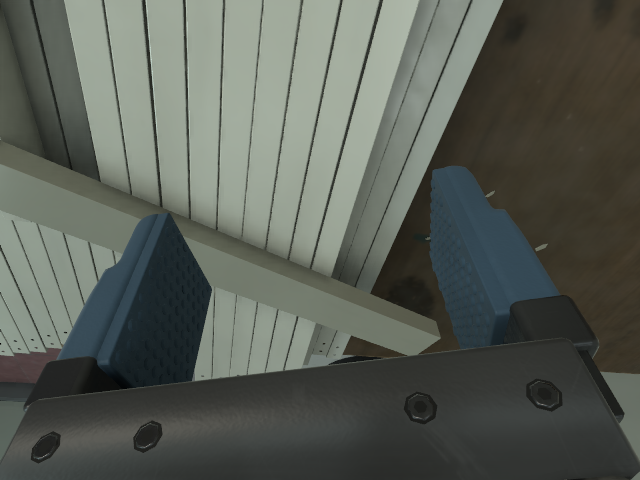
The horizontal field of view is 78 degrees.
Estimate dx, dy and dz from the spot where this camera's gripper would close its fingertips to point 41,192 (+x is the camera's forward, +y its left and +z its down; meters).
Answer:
(0.123, 0.175, -0.029)

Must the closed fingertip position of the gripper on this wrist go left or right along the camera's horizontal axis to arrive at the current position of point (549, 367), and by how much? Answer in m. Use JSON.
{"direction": "right", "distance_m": 0.039}

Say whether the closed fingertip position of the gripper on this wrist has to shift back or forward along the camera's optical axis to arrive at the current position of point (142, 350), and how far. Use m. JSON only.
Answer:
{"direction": "back", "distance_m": 0.035}

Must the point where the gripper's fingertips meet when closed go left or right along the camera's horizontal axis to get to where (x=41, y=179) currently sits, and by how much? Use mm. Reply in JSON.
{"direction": "left", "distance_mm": 171}

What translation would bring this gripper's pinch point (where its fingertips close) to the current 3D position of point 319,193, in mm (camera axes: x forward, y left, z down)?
(154, -3, -32)

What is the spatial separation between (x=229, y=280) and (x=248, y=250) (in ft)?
0.10

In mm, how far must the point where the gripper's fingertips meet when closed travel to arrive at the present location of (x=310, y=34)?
138

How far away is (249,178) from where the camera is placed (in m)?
0.28

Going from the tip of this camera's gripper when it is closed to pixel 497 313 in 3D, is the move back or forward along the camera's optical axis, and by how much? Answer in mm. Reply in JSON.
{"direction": "back", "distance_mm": 54}

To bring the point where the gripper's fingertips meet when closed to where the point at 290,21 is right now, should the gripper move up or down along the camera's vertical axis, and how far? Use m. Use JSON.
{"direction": "up", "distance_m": 0.115}

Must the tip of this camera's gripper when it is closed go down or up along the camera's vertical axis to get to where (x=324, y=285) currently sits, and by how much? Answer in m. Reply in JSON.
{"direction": "down", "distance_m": 0.040}

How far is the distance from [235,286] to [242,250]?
3.4 centimetres

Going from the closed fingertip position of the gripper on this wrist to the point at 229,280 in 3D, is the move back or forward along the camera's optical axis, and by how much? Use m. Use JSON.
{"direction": "forward", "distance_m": 0.185}

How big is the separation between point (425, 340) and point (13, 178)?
0.35m

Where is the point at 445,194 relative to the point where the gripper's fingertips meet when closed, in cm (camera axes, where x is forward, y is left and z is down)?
(-2.6, -3.7, -1.1)

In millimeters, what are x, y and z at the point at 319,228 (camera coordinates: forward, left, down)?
(308, 0, -9)

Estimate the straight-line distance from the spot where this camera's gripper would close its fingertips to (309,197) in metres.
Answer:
0.16

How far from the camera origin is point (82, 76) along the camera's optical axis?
226 millimetres

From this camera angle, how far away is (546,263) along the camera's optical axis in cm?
46.1

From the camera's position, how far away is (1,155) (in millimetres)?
244
